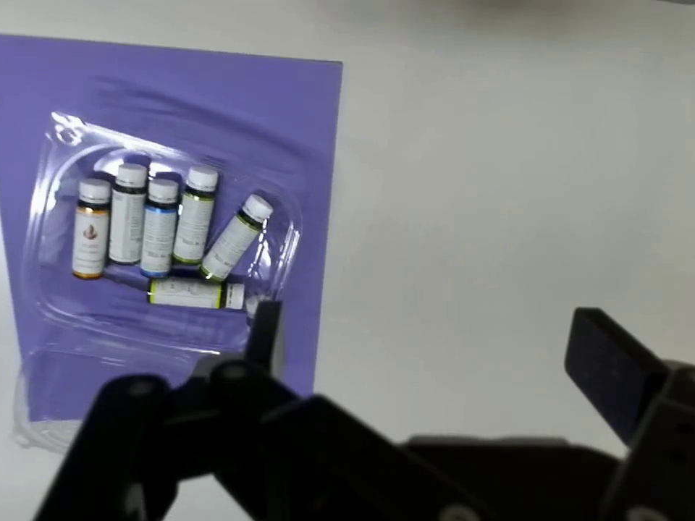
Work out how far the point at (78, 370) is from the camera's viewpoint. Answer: The camera is 46.0 cm from the point at (78, 370).
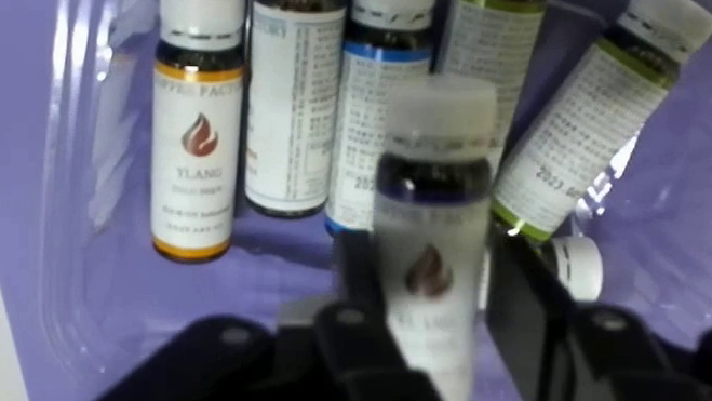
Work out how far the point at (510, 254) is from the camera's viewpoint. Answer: The camera is 16.0 cm from the point at (510, 254).
